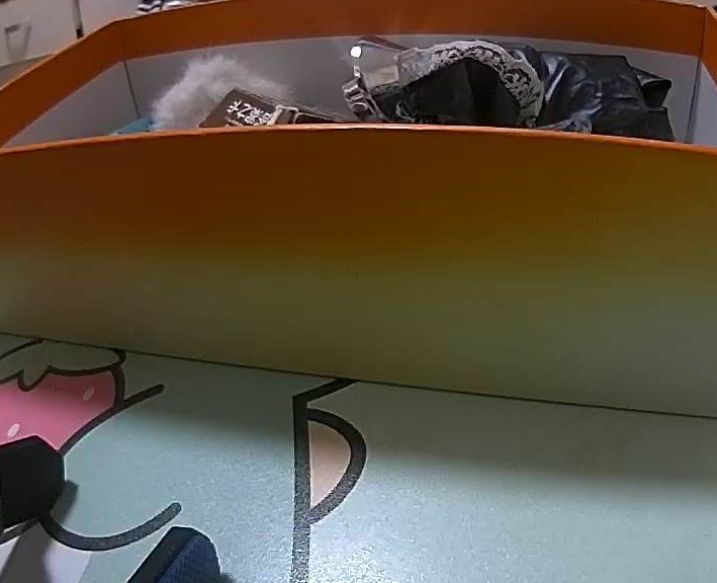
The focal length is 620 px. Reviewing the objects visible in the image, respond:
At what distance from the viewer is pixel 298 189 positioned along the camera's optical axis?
12.2 centimetres

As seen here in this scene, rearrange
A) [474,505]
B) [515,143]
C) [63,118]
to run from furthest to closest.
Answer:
[63,118]
[474,505]
[515,143]

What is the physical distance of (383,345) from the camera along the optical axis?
14.5 centimetres

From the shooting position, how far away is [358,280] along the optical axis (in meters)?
0.133

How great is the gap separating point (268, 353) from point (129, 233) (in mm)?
47

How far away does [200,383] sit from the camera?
0.538 feet

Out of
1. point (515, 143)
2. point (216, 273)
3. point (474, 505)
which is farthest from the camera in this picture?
point (216, 273)

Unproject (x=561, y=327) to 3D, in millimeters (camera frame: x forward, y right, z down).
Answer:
(125, 42, 7)

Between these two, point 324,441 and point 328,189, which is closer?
point 328,189

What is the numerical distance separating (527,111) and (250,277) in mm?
82

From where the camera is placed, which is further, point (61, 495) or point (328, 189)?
point (61, 495)

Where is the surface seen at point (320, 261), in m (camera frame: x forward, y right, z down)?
(0.133, -0.008, -0.006)

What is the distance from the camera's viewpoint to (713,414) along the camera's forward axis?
0.129 meters

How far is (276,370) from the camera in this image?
0.537ft

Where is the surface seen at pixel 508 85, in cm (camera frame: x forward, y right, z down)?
(15.2, 3.7, -5.4)

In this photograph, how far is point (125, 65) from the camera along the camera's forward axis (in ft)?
0.840

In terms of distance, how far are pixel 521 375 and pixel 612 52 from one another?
13.0 centimetres

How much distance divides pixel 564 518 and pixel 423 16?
0.175 m

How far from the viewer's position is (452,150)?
0.106m

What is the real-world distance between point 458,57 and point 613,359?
0.277ft

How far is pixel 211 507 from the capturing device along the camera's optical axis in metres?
0.133

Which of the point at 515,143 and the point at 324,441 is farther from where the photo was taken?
the point at 324,441

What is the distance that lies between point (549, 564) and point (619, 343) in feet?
0.159
